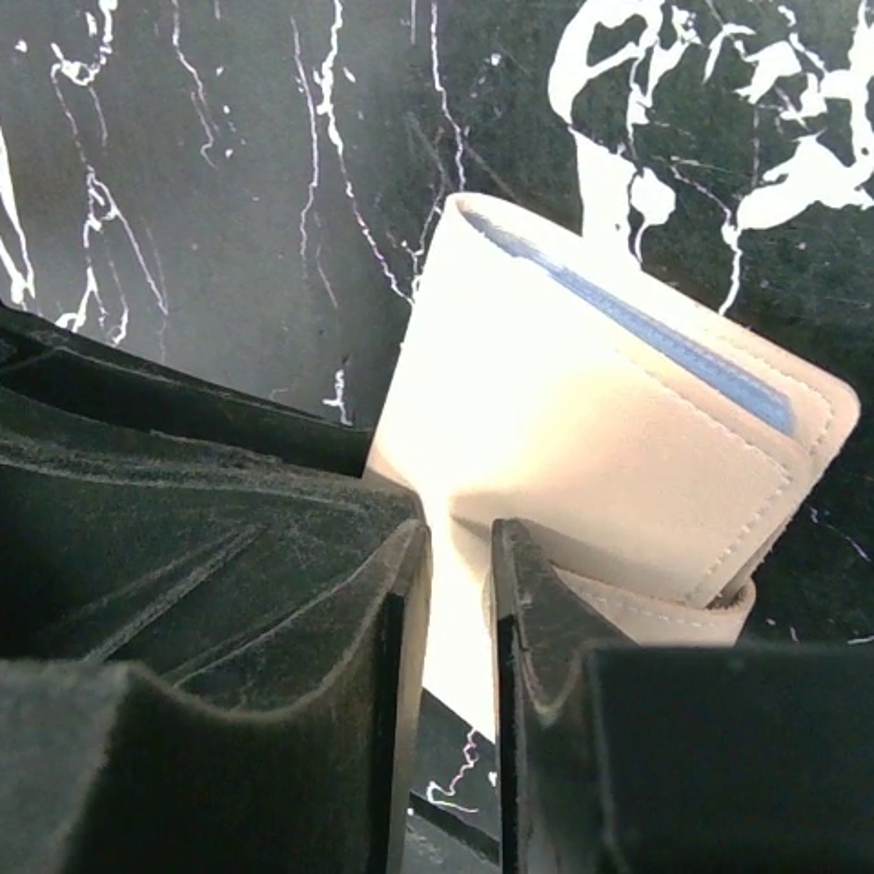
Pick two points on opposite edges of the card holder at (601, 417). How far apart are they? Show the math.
True size ≈ 7.8 cm
Opposite edges: (386, 401), (751, 606)
Apparent size = √((751 - 386)² + (606 - 401)²) = 419 px
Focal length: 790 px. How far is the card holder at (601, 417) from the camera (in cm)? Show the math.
Depth = focal length · true size / apparent size = 790 · 7.8 / 419 = 14.7 cm
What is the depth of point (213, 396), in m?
0.156
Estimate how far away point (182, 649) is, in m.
0.133
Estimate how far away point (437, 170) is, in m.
0.147
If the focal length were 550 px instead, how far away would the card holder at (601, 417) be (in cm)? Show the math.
Depth = focal length · true size / apparent size = 550 · 7.8 / 419 = 10.2 cm
